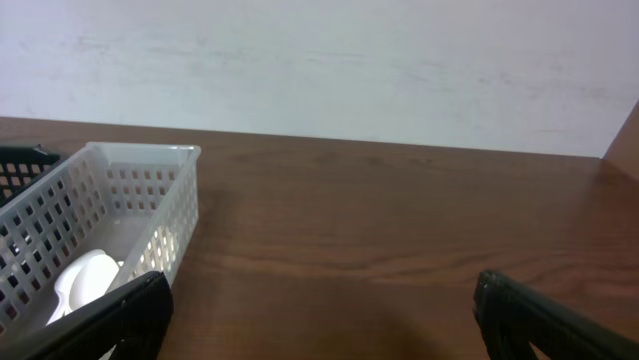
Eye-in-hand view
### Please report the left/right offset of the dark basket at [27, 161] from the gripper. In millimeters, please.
Probably 297 millimeters to the left.

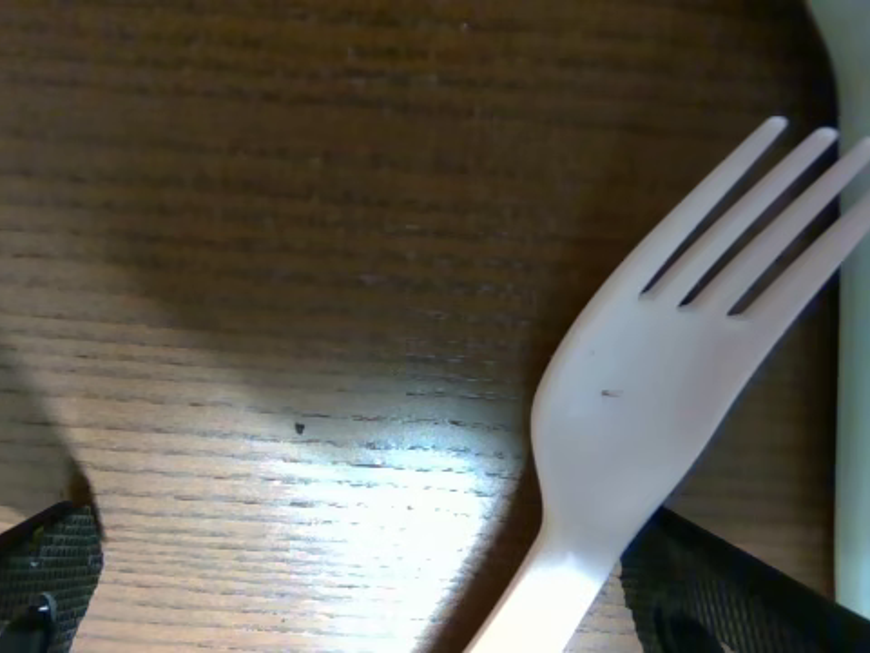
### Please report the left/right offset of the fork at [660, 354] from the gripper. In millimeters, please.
Probably 42 millimeters to the right.

